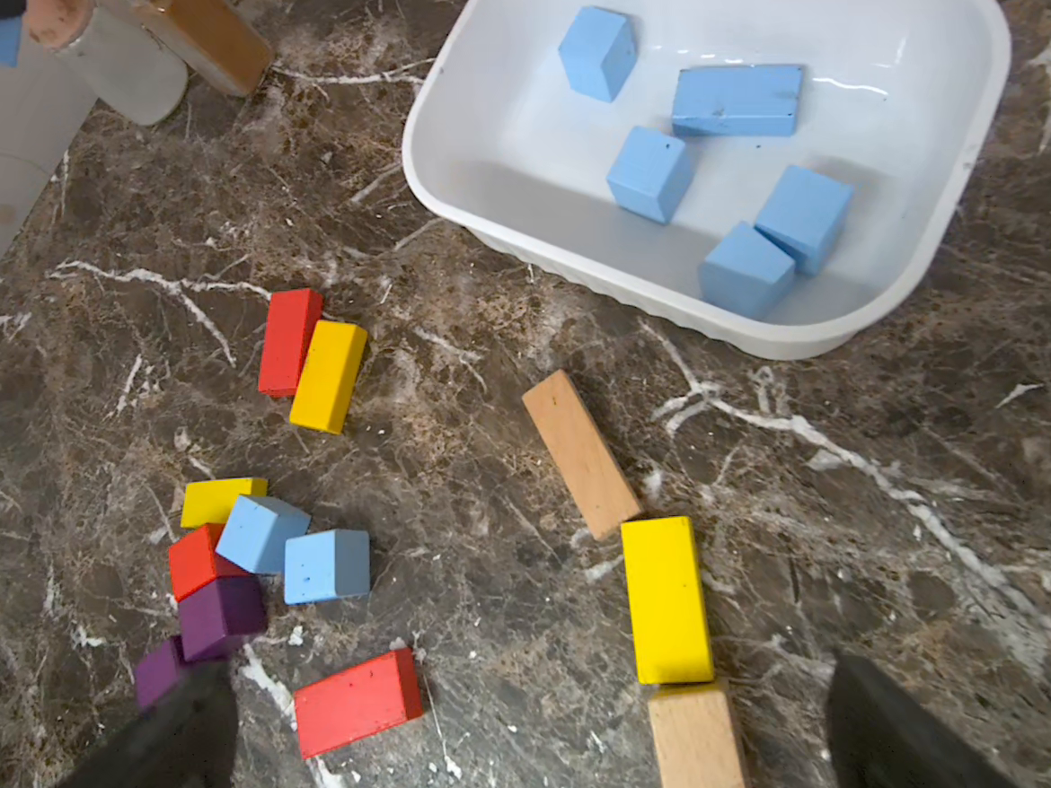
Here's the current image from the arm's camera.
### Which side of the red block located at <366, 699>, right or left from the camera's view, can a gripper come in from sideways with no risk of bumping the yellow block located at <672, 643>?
left

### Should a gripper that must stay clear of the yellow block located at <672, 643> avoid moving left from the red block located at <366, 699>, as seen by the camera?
no

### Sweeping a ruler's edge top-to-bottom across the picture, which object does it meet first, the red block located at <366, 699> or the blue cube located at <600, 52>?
the blue cube

